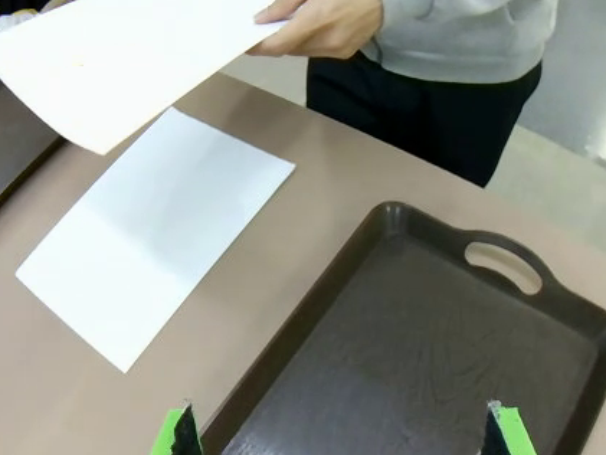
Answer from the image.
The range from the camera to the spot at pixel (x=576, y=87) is 1910 millimeters.
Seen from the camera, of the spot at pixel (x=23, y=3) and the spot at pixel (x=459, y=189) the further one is the spot at pixel (x=23, y=3).
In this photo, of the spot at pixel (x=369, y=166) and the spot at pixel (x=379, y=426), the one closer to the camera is the spot at pixel (x=379, y=426).
